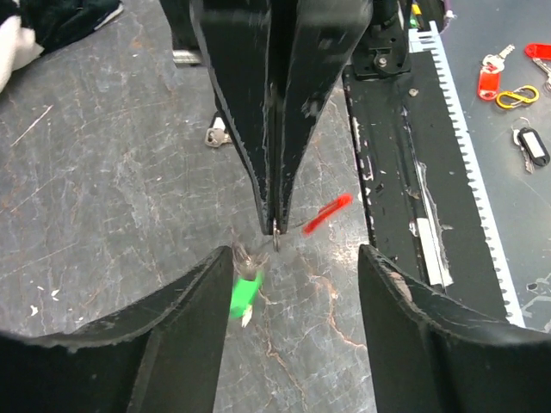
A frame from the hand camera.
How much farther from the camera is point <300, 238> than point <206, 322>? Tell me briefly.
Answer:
Depth difference is 11.2 inches.
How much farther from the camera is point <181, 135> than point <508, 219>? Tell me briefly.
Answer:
Depth difference is 3.2 inches.
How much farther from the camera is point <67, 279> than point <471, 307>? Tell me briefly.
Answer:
Depth difference is 2.3 inches.
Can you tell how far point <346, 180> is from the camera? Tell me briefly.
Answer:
16.0 inches, roughly.
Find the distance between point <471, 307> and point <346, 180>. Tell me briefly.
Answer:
They're about 7.0 inches apart.
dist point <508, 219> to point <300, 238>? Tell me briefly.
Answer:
Approximately 8.5 inches.
